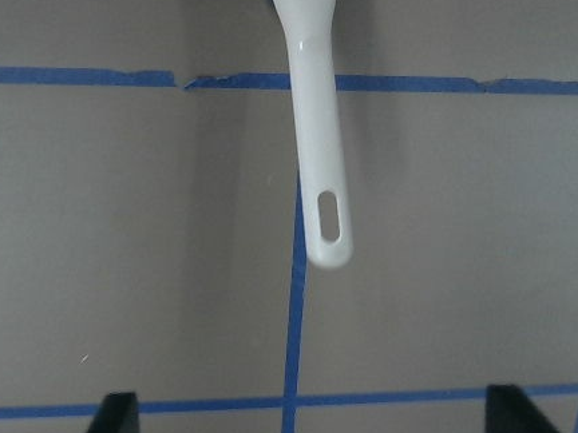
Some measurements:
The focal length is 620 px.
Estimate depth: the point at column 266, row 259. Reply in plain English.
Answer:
The distance between the camera and the point at column 266, row 259 comes out to 42.2cm.
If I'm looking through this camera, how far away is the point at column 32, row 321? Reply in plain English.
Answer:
The point at column 32, row 321 has a depth from the camera of 41.3cm.
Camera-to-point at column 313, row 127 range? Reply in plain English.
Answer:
The point at column 313, row 127 lies at roughly 32.0cm from the camera.
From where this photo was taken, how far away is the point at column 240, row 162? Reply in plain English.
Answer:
The scene depth at the point at column 240, row 162 is 39.4cm.
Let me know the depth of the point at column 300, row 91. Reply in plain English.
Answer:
Relative to the camera, the point at column 300, row 91 sits at a depth of 32.0cm.
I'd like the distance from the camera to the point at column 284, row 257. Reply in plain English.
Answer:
The photo places the point at column 284, row 257 at a depth of 42.3cm.
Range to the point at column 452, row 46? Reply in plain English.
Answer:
The scene depth at the point at column 452, row 46 is 38.6cm.
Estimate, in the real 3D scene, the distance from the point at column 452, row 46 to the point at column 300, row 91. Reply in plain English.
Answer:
A straight line from the point at column 452, row 46 to the point at column 300, row 91 would be 12.3cm long.
